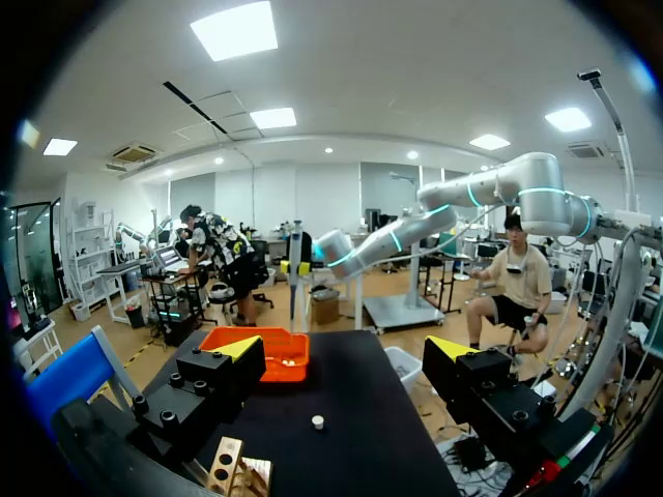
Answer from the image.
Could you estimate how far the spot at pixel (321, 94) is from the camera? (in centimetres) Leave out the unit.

207.5

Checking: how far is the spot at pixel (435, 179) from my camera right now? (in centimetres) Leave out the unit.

547.0

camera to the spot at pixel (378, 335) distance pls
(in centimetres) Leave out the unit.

207.1

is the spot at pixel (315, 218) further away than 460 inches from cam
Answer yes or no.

no

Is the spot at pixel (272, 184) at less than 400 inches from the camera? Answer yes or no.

yes

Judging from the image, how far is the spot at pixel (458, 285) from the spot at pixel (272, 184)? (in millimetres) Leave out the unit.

4565

